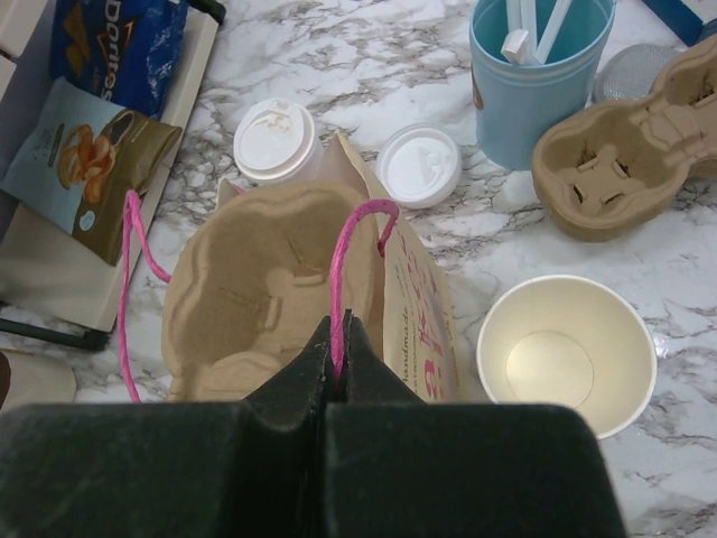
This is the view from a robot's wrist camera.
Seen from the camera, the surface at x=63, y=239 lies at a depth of 60 cm.
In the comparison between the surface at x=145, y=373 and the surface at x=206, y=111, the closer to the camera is the surface at x=145, y=373.
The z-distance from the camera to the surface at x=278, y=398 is 8 cm.
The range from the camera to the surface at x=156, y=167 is 55 cm.
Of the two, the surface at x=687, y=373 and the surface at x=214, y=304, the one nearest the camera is the surface at x=214, y=304.
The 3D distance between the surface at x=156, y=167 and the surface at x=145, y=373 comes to 26 cm.
